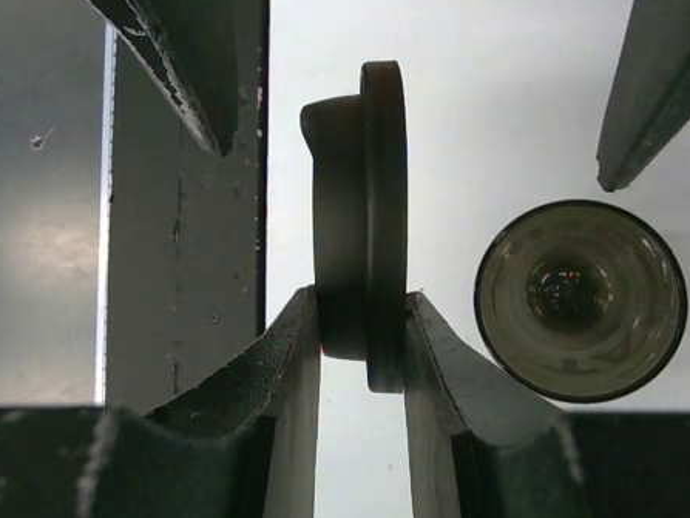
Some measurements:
* **lens-to-spot at pixel (388,312) distance:** 135 mm
* **lens-to-spot at pixel (608,298) distance:** 335 mm
* **lens-to-spot at pixel (564,301) distance:** 344 mm
* **lens-to-spot at pixel (365,34) distance:** 391 mm
* **lens-to-spot at pixel (67,190) distance:** 458 mm
